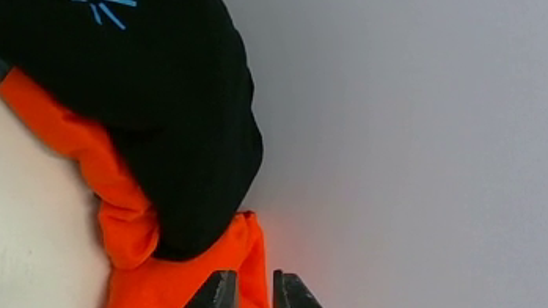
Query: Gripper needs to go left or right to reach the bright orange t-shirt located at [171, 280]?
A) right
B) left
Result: B
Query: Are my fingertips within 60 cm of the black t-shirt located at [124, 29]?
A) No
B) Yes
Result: B
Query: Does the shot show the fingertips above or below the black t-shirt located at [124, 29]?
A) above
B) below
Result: B
